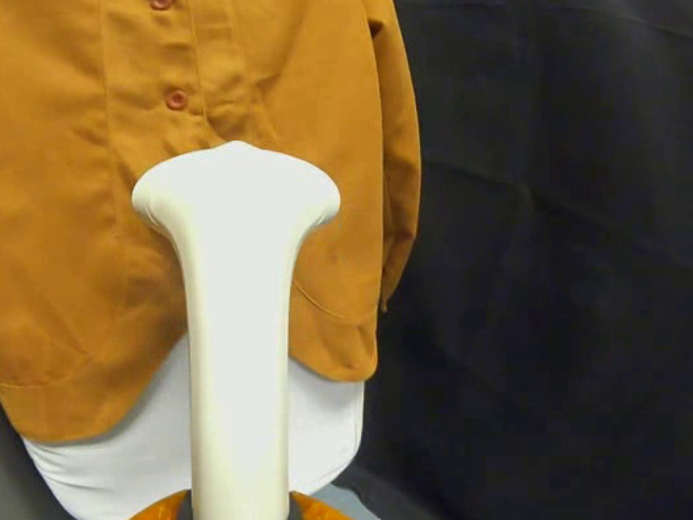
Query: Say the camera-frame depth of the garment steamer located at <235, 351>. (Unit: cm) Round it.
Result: 12 cm
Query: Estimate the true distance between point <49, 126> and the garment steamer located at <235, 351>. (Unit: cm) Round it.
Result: 25 cm
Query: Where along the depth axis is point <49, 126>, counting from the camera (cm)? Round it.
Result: 24 cm
